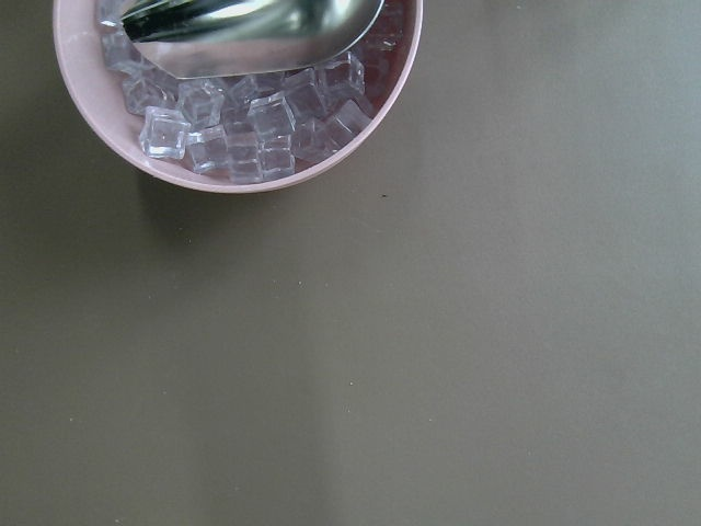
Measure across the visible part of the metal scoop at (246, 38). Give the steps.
Physical size ≈ 12.8 cm
Endpoints: (130, 38), (359, 38)
Apparent size = 359 - 130 = 229 px
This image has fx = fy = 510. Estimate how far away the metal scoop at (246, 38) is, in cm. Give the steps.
Depth = focal length × physical size / apparent size = 510 × 12.8 / 229 = 28.5 cm
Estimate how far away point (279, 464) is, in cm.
34.7
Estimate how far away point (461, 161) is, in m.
0.351
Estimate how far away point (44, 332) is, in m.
0.360
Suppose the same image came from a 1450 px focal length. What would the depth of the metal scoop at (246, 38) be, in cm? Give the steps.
Depth = focal length × physical size / apparent size = 1450 × 12.8 / 229 = 81.0 cm
